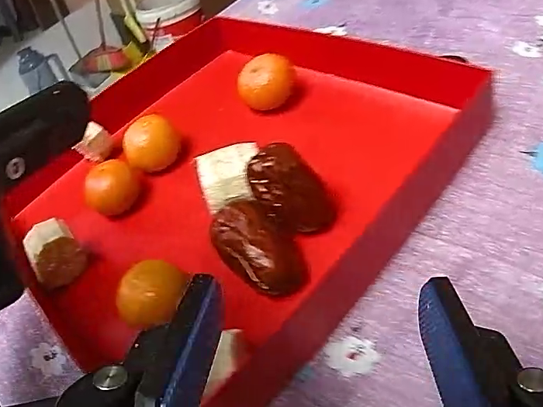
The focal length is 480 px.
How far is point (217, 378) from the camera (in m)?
0.151
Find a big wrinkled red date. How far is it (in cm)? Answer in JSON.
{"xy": [245, 237], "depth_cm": 19.8}
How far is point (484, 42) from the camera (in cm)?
31.9
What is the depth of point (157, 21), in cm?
184.8
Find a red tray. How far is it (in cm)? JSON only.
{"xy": [387, 125], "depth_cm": 27.3}
